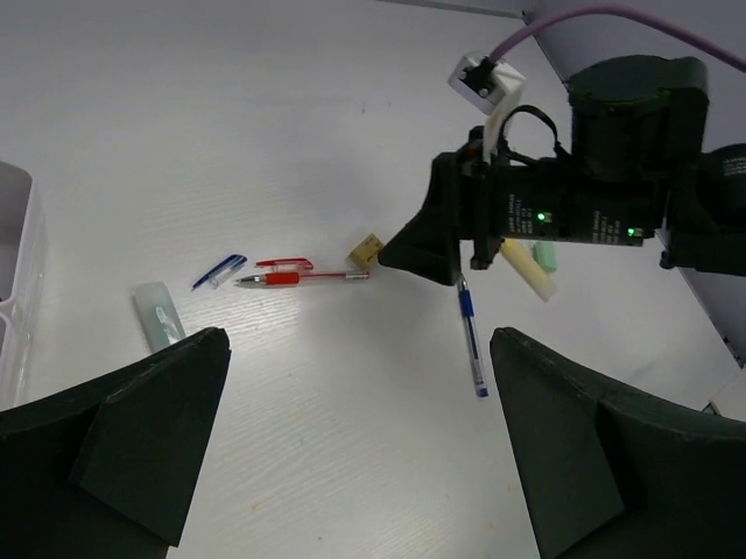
Q: If each half of the frame held a separate inventory, which half's inventory, left or right, would be missing the small white plastic organiser box at <32, 241>?
A: right
Q: To open up the sideways distance to the blue pen at <464, 297>, should the arm shift left or right as seen by the wrist camera?
A: left
Q: Suppose a hand presses on the camera-view left side of the blue pen at <464, 297> and shoves it sideways; will the blue pen at <464, 297> go away from the gripper or toward the gripper?
A: away from the gripper
